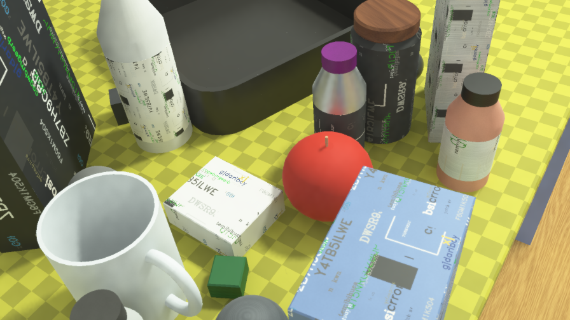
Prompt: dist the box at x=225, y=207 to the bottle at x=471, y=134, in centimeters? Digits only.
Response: 21.8

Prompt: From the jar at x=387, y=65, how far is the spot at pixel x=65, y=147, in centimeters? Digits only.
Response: 31.1

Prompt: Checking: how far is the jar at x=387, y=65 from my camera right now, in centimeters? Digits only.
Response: 47.5

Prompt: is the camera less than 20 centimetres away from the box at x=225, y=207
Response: no

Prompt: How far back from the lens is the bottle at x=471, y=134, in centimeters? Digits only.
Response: 44.8

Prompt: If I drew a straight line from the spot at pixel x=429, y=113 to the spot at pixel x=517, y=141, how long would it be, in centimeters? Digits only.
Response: 9.1

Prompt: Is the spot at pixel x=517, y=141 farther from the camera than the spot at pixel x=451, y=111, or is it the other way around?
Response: spot at pixel x=517, y=141

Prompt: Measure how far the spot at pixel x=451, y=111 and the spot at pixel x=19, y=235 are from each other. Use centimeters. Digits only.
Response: 39.1

